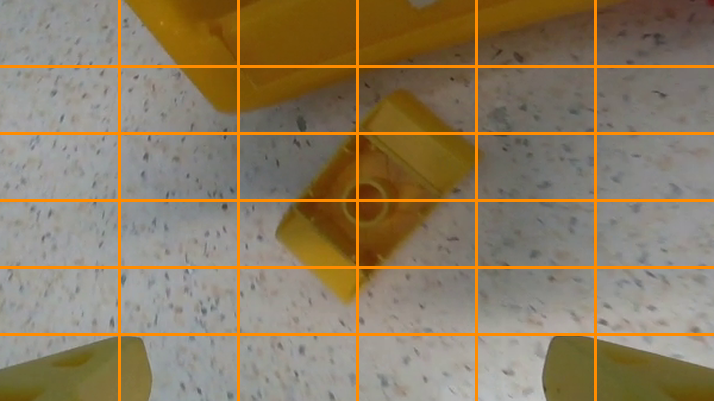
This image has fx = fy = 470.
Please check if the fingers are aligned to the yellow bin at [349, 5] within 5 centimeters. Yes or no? no
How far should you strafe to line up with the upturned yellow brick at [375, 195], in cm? 0.9 centimeters to the right
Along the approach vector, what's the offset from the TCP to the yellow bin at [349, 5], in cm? around 5.1 centimeters
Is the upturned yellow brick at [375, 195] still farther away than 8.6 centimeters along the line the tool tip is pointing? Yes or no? no
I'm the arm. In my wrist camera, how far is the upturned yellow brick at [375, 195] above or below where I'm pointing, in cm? 1.1 centimeters up
